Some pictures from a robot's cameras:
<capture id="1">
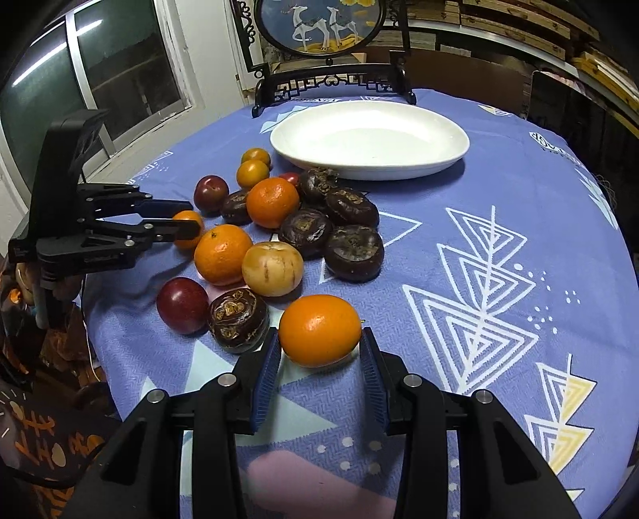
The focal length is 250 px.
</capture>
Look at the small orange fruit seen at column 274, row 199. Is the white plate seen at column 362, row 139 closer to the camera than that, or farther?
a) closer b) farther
b
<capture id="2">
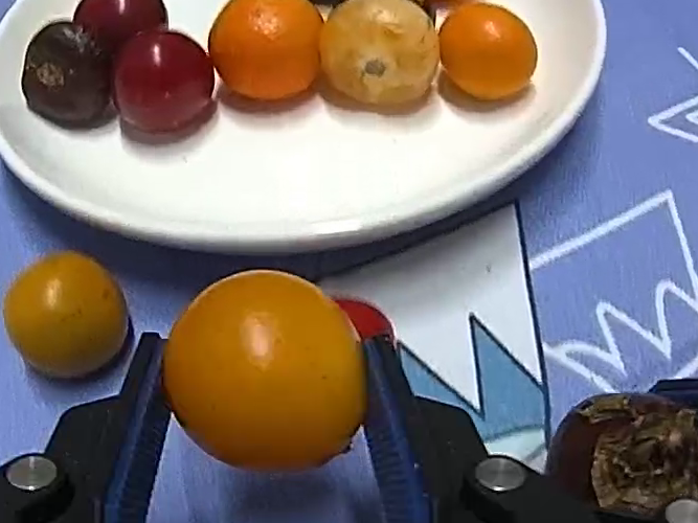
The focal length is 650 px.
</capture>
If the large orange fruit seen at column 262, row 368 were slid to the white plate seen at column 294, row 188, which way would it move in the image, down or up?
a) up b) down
a
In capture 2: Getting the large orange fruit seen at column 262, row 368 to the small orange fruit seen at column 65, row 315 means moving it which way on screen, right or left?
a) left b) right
a
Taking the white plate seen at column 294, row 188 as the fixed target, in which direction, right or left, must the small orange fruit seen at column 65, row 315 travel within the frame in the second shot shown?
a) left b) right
b
